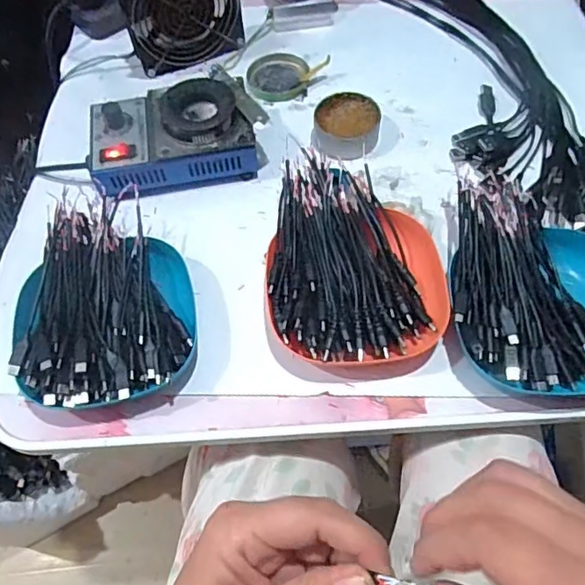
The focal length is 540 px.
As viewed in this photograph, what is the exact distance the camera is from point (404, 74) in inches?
22.93

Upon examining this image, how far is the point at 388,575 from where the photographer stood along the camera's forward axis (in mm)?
218

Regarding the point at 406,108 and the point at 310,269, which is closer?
the point at 310,269

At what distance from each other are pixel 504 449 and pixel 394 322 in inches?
4.99

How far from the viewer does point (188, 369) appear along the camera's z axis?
419 millimetres

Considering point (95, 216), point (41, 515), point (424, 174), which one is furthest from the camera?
point (41, 515)

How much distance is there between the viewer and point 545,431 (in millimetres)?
710

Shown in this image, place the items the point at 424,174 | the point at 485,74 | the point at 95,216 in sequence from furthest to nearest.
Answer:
the point at 485,74 > the point at 424,174 > the point at 95,216

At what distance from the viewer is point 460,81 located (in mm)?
568

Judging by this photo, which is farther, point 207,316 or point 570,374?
point 207,316

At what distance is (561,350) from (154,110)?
399 millimetres

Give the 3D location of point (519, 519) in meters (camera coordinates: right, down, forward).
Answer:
(0.082, 0.082, 0.196)

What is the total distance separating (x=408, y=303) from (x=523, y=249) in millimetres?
100

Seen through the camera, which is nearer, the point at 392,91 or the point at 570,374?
the point at 570,374

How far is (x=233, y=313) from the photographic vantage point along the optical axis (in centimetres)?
45.0

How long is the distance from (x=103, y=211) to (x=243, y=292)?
134mm

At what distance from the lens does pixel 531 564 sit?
18.5cm

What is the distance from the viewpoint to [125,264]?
0.439m

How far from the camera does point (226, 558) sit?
0.228 m

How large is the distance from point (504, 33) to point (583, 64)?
0.294ft

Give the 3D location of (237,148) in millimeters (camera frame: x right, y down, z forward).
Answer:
(-50, -130, 490)

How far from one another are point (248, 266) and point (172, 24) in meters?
0.287

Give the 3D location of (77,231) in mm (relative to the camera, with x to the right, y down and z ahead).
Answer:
(-175, -49, 442)
